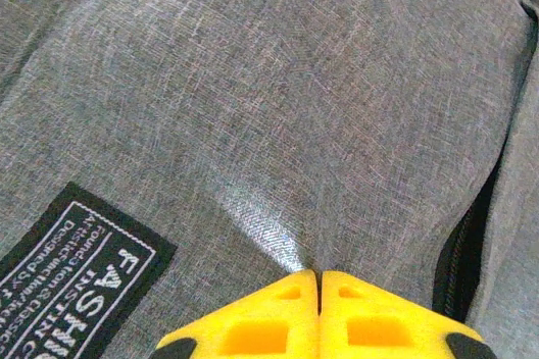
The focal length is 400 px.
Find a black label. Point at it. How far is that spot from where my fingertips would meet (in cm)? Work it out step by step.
Where the fingertips would meet: at (321, 293), depth: about 9.4 cm
Black label: at (65, 288), depth: about 8.6 cm
Forward = object depth - fingertip depth = 8.6 - 9.4 = -0.8 cm
Right of the fingertips: about -5.5 cm
Down from the fingertips: about -0.4 cm
Straight-line distance = sqrt(forward^2 + right^2 + down^2) = sqrt((-0.8)^2 + (-5.5)^2 + (-0.4)^2) = 5.6 cm
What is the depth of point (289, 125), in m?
0.103
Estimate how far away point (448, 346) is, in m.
0.060
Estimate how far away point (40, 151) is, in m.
0.093
